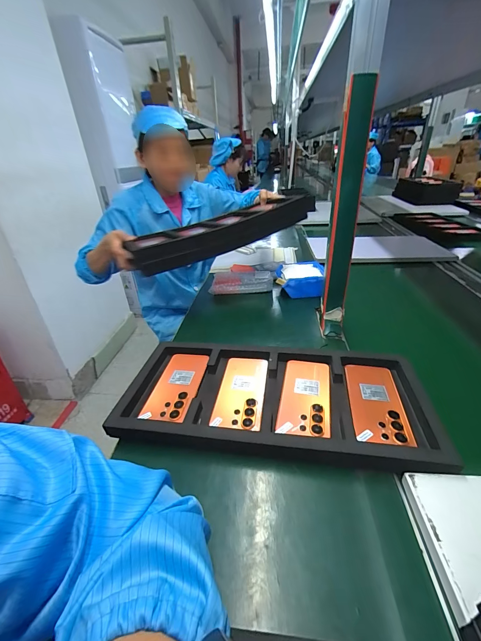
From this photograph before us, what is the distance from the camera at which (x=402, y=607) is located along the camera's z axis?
26.7 centimetres

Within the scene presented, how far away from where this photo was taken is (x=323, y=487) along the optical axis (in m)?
0.361

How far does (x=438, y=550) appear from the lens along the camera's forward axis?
289 millimetres

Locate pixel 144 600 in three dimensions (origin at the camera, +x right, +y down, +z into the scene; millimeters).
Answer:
(-54, 157, 160)

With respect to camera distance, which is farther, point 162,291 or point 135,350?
point 135,350

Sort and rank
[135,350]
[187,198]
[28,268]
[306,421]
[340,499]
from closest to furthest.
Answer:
[340,499]
[306,421]
[187,198]
[28,268]
[135,350]

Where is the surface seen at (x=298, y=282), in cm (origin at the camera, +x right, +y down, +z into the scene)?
(15.9, -10.4, 78.5)

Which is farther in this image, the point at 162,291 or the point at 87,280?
the point at 162,291

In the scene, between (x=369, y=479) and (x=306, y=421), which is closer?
(x=369, y=479)

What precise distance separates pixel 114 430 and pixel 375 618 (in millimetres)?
363

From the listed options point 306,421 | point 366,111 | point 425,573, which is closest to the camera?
point 425,573

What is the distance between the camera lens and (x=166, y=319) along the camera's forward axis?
3.689 feet

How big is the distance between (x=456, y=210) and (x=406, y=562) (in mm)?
1974

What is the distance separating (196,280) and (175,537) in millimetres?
1013

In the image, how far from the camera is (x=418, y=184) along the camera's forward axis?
191.4 centimetres

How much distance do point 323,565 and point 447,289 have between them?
1.269 meters

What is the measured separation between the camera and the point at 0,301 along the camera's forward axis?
51.98 inches

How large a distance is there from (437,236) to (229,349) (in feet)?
4.386

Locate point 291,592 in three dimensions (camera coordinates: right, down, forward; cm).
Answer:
(4.9, 26.3, 27.7)

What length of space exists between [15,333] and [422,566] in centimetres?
166.8

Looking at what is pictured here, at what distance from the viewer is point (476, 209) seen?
1.690m

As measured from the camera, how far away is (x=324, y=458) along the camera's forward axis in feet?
1.225

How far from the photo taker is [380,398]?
456 millimetres
